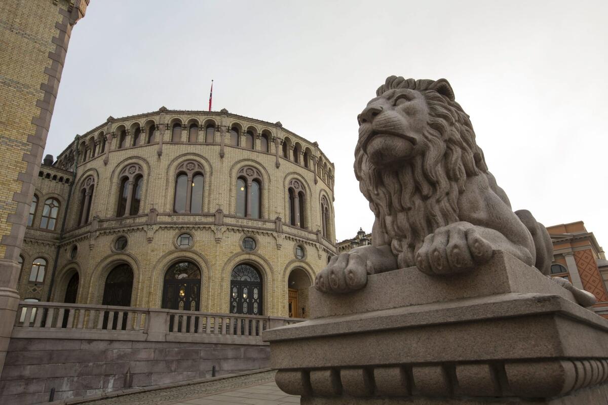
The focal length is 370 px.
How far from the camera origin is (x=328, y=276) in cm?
253

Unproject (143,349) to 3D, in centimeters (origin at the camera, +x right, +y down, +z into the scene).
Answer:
(-494, 452, 1139)

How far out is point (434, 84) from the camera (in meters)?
2.84

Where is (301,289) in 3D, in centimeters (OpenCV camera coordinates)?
(-18, 577, 2439)

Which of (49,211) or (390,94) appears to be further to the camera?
(49,211)

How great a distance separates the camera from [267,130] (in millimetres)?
25875

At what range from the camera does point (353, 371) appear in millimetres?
2180

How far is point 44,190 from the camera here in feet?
80.4

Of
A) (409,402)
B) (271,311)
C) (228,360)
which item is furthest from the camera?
(271,311)

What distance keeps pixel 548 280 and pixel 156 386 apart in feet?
33.5

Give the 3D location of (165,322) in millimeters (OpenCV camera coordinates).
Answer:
(-4638, 4028, 12367)

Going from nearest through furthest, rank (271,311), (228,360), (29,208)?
(29,208), (228,360), (271,311)

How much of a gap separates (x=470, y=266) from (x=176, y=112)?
2523 centimetres

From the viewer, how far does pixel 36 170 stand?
35.6ft

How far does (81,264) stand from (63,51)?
43.9ft

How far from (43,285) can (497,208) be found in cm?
2631

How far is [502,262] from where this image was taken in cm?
198

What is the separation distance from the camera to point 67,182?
2572 cm

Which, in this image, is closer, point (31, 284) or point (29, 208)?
point (29, 208)

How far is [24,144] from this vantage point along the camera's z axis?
1078 cm

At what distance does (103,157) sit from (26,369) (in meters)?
18.0

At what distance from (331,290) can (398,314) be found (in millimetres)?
608

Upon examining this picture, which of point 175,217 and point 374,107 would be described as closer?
point 374,107
